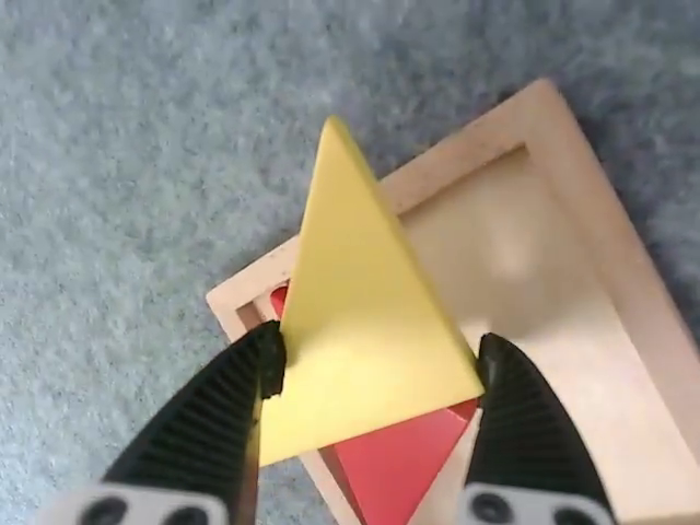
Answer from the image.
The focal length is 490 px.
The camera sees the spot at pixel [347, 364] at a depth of 11.6 centimeters.
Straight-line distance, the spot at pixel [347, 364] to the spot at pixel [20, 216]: 21.2 centimeters.
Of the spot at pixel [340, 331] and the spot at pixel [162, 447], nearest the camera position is the spot at pixel [162, 447].
